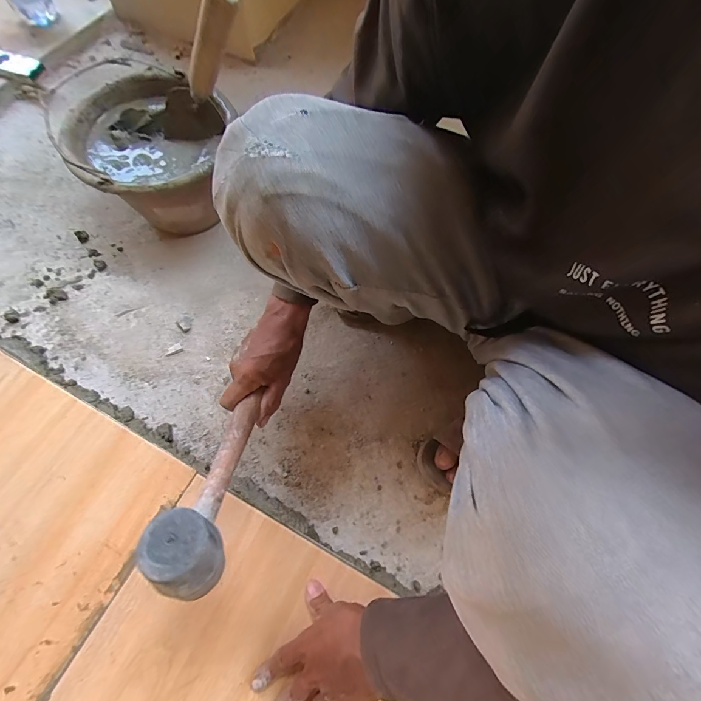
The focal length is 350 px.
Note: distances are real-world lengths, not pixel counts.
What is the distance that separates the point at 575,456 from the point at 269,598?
1.375 ft

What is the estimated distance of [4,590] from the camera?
41.8 cm

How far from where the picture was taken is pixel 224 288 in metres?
0.615

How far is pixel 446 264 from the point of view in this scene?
0.289 metres

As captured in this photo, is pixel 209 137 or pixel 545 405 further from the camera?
pixel 209 137

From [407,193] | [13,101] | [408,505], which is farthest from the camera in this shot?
[13,101]

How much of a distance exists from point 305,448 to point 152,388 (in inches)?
10.16

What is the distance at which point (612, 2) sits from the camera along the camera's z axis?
0.470ft

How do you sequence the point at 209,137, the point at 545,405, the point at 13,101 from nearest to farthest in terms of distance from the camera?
the point at 545,405 → the point at 209,137 → the point at 13,101

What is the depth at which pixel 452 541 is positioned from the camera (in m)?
0.184

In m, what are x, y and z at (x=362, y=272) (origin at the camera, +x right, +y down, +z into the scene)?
(0.009, -0.054, 0.243)

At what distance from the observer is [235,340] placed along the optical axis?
57.9cm

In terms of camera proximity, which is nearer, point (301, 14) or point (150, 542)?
point (150, 542)

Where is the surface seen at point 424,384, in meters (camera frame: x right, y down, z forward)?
(0.120, 0.054, 0.563)

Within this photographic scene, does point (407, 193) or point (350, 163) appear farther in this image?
point (407, 193)

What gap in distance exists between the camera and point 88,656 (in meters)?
0.400

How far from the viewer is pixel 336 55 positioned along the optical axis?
0.957m

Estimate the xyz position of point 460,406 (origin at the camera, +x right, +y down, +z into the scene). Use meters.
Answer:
(0.172, 0.088, 0.550)

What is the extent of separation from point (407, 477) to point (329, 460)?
117 mm

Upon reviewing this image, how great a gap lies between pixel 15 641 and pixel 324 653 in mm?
364

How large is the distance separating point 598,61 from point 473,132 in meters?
0.122

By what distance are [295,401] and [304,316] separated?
0.171 metres

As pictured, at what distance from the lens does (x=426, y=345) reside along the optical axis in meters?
0.586
